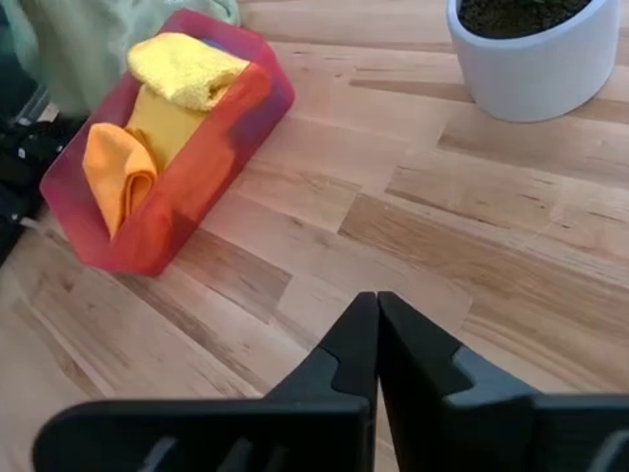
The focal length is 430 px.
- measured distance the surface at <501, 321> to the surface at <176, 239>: 29.8 cm
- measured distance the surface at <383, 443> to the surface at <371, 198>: 17.4 cm
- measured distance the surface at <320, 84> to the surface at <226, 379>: 28.1 cm
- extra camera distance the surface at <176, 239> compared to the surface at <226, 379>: 7.8 cm
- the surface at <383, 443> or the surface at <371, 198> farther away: the surface at <371, 198>
